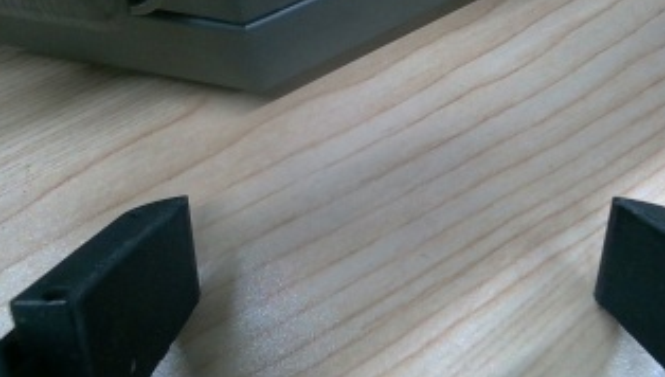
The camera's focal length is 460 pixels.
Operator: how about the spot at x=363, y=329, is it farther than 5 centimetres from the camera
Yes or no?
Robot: Yes.
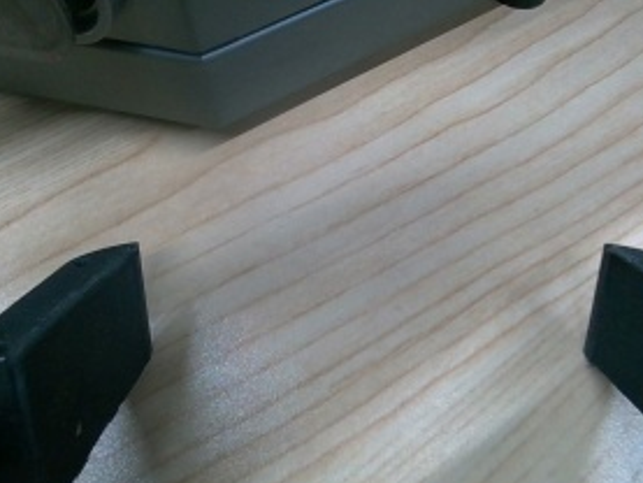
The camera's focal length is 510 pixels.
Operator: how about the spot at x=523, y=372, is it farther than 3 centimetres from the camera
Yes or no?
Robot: Yes.
